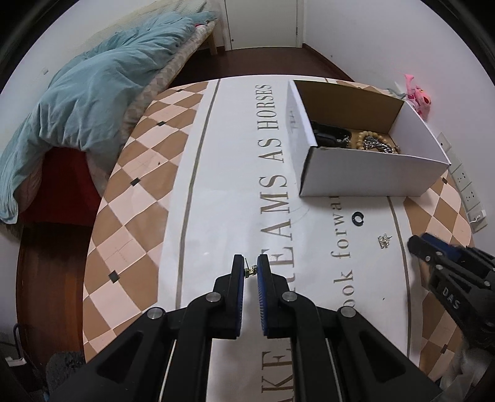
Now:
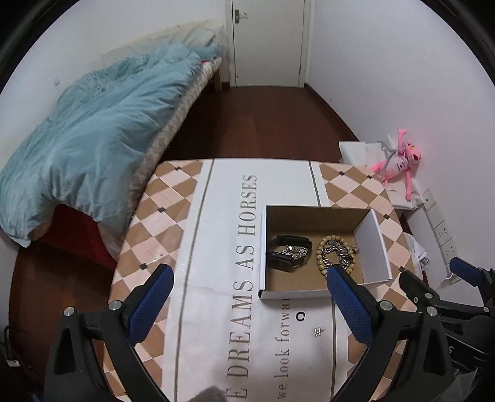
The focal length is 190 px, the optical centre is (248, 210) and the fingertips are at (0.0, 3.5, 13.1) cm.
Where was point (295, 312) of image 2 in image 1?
[351, 213]
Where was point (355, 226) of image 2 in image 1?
[390, 125]
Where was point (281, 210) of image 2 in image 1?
[312, 87]
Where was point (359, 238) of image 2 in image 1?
[398, 136]
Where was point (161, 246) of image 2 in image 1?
[160, 155]
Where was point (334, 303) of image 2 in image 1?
[393, 207]
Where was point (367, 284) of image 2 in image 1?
[429, 163]
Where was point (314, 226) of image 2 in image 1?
[346, 123]
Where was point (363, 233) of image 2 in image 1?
[402, 128]
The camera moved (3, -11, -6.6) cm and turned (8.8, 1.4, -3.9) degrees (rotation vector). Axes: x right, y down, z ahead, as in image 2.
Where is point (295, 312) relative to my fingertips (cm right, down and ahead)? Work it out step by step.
Same point in image 1: (351, 213)
Lens distortion: too large to triangulate
Depth ≈ 23.9 cm
Right of the camera ≈ 6.8 cm
Down from the camera ≈ 14.7 cm
Offset = (right, down, depth) − fingertips = (6.8, 14.7, 23.9) − (0.0, 3.5, 13.1) = (6.8, 11.2, 10.8) cm
Would closing now pinch that exact spot? no
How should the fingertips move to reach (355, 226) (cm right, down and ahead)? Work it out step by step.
Same point in image 1: (390, 125)
Lens distortion: too large to triangulate
Depth ≈ 29.6 cm
Right of the camera ≈ 18.7 cm
Down from the camera ≈ 2.9 cm
Offset = (right, down, depth) − fingertips = (18.7, 2.9, 29.6) − (0.0, 3.5, 13.1) = (18.7, -0.6, 16.5) cm
Would closing now pinch that exact spot? no
